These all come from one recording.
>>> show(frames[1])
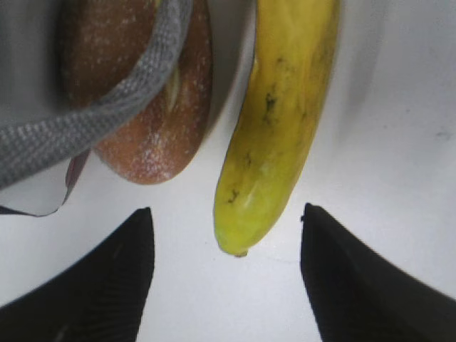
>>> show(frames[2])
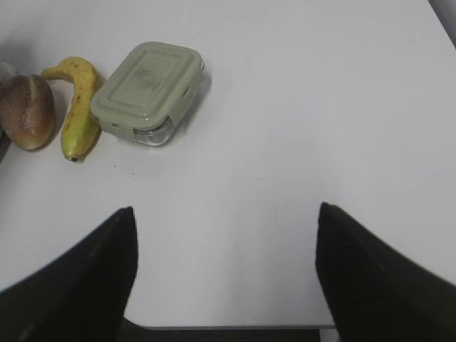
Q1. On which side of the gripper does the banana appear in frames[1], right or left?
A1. Right

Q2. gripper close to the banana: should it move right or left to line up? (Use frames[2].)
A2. Left

